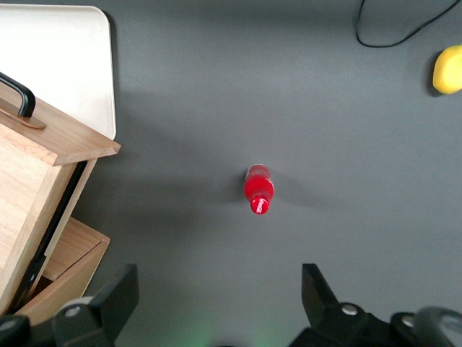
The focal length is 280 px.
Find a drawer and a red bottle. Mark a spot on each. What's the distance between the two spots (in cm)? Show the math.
Drawer: at (29, 180), depth ≈ 39.8 cm
Red bottle: at (258, 189), depth ≈ 44.1 cm
Gap in the image plane ≈ 33.5 cm
Depth gap = 44.1 - 39.8 = 4.3 cm
Distance = √(gap in the image plane² + depth gap²) = √(33.5² + 4.3²) = 33.8 cm
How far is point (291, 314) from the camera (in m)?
0.666
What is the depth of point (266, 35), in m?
0.529
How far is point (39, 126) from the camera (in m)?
0.322
